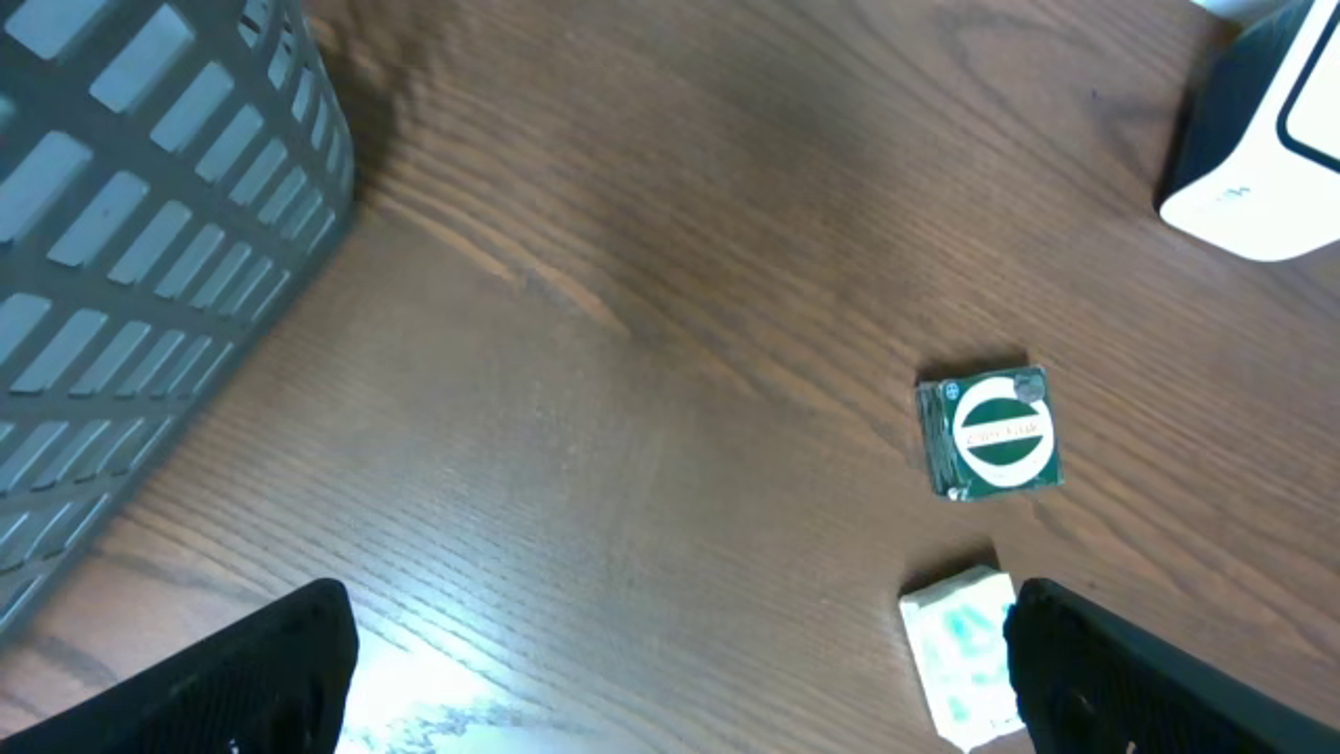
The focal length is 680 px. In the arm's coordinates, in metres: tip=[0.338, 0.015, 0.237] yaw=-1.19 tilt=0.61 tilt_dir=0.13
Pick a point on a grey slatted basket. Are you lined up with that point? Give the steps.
Grey slatted basket: at (179, 145)
Where the gripper would land if lowered straight down: (584, 513)
Offset right in the image ≈ -0.116 m
Offset up in the image ≈ 0.101 m
Image right, in the arm's axes = (cos(yaw), sin(yaw)) = (cos(-1.19), sin(-1.19)) = (0.372, -0.928)
Image up, in the arm's axes = (-sin(yaw), cos(yaw)) = (0.928, 0.372)
Move = offset right × image right + offset up × image up = -0.116 × (0.372, -0.928) + 0.101 × (0.928, 0.372) = (0.051, 0.145) m
New position = tip + move = (0.338, 0.015) + (0.051, 0.145) = (0.389, 0.160) m
Length of the move = √(0.051² + 0.145²) = 0.154 m
Lined up (within 0.02 m)? 0.154 ≥ 0.02, so no
